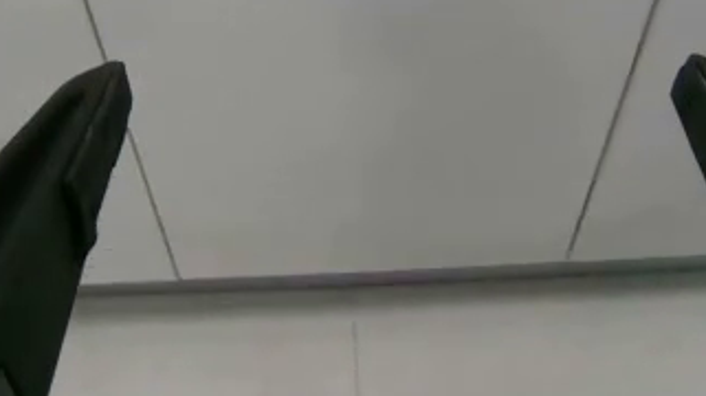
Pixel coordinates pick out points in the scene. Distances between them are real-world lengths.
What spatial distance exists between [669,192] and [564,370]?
23.1 centimetres

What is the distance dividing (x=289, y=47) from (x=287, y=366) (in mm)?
394

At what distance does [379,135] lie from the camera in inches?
22.43

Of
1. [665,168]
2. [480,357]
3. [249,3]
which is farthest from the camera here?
[480,357]

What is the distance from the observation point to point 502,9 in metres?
0.481

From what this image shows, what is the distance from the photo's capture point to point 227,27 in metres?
0.485

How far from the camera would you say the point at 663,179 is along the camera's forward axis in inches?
24.79

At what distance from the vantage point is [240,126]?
1.829ft

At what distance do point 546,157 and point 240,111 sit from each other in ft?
0.834

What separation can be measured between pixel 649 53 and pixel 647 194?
17.1 centimetres

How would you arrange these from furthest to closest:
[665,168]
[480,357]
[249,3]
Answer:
[480,357] → [665,168] → [249,3]

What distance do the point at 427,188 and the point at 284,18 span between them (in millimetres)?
213

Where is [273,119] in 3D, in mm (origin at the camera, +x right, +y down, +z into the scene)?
(-60, -60, 554)

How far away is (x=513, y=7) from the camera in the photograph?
0.480 metres

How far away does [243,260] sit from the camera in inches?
27.55

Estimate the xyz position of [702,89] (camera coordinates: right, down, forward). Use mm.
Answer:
(60, -19, 122)

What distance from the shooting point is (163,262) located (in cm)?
70.2

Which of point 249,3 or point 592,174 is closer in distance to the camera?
point 249,3

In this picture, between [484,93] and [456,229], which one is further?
[456,229]

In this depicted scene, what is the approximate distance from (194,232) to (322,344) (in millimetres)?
209

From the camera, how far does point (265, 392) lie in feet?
2.498

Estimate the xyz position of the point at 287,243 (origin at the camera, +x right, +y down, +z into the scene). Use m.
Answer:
(-0.061, 0.041, 0.677)

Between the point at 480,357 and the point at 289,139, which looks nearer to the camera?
the point at 289,139
